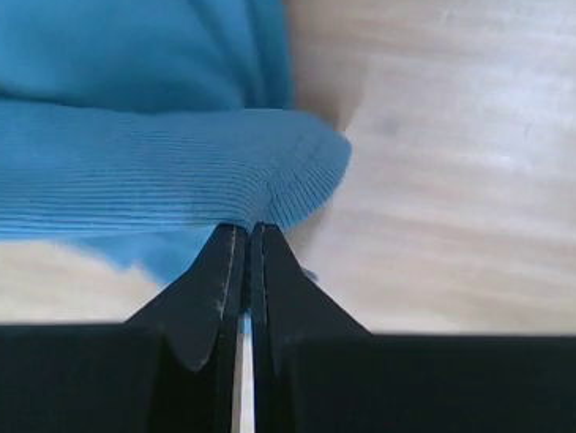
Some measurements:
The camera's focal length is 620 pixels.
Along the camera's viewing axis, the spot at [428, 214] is 8.8 in out.
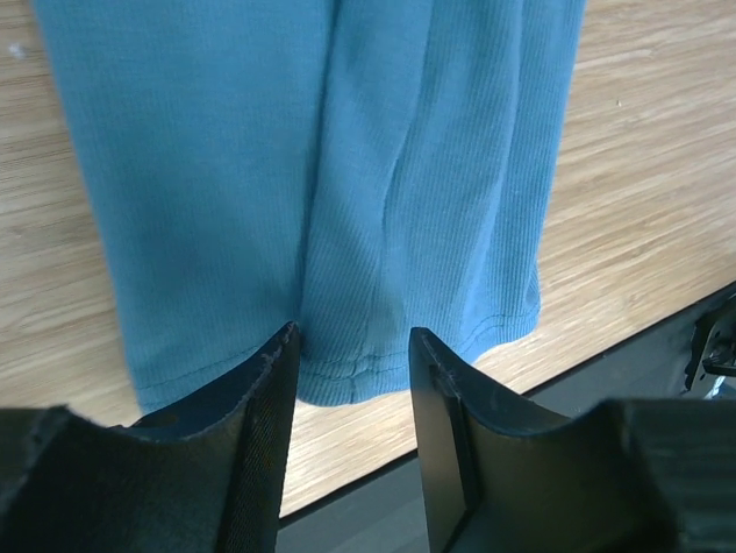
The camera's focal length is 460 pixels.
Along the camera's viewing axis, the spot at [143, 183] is 4.8 in out.
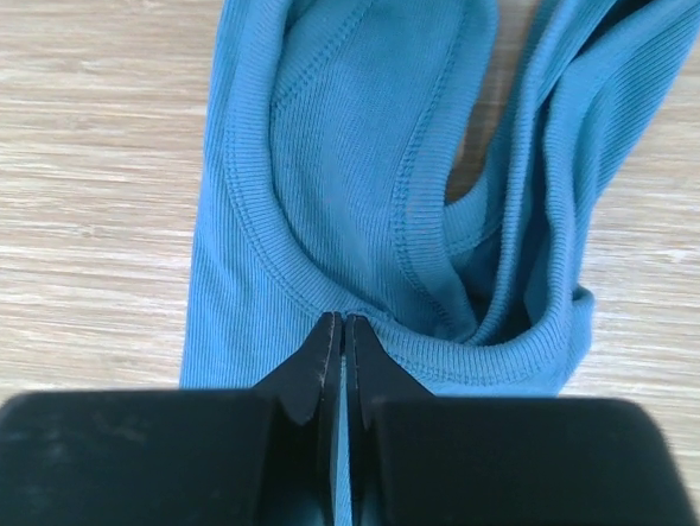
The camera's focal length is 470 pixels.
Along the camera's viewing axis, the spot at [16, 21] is 7.3 in out.
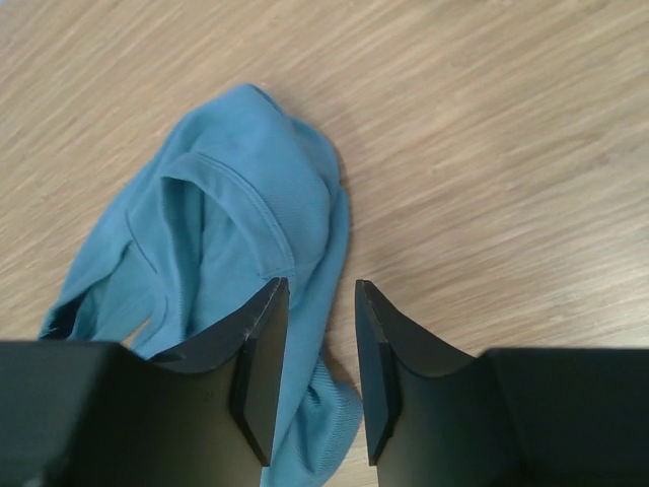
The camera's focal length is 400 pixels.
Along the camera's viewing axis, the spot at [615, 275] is 7.3 in out.
